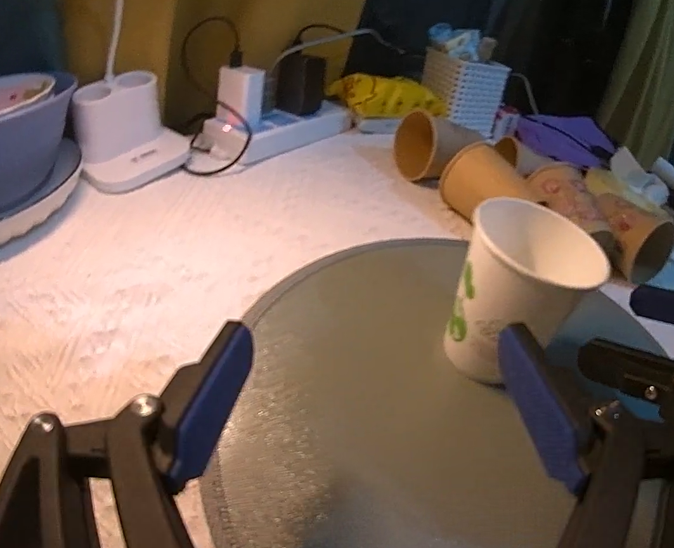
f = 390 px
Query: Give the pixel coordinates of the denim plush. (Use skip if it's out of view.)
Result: skip
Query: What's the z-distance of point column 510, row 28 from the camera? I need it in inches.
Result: 37.0 in
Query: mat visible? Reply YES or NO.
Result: YES
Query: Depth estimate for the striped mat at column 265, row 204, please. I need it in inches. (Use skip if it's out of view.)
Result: skip
